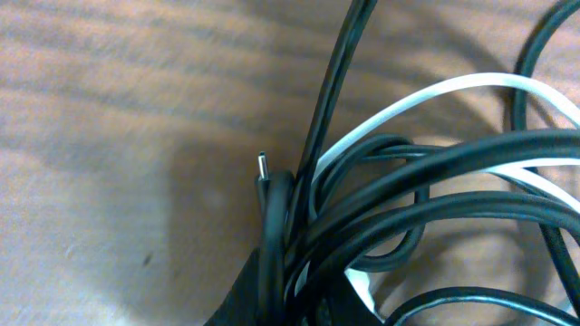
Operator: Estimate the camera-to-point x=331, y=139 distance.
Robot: about 9.8 cm
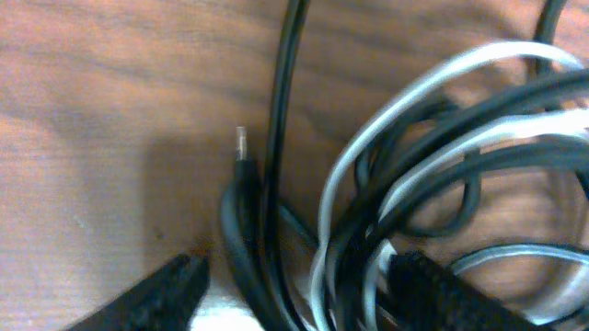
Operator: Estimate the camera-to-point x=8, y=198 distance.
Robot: about 9.0 cm
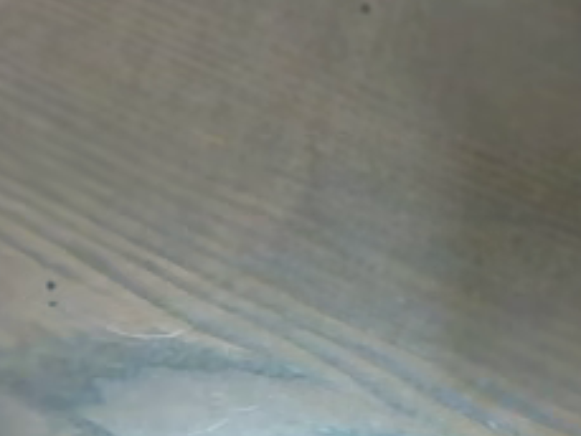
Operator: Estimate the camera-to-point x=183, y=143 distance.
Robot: about 32.2 cm
